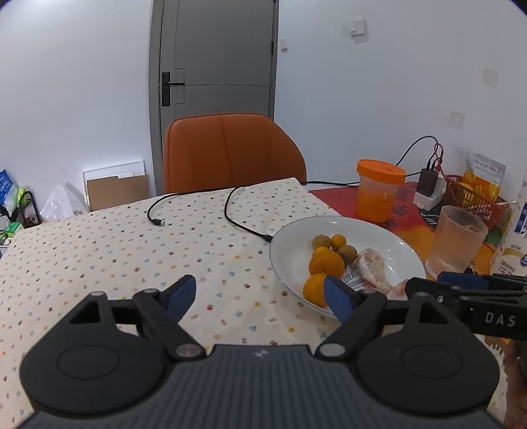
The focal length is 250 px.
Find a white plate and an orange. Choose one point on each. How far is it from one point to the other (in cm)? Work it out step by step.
White plate: at (290, 250), depth ≈ 32.4 cm
Orange: at (326, 262), depth ≈ 27.3 cm
Offset in the image plane ≈ 3.8 cm
Depth offset = 32.4 - 27.3 = 5.1 cm
Straight-line distance = √(offset in the image plane² + depth offset²) = √(3.8² + 5.1²) = 6.4 cm
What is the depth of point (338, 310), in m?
0.116
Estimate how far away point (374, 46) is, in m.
0.764
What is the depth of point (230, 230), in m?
0.400
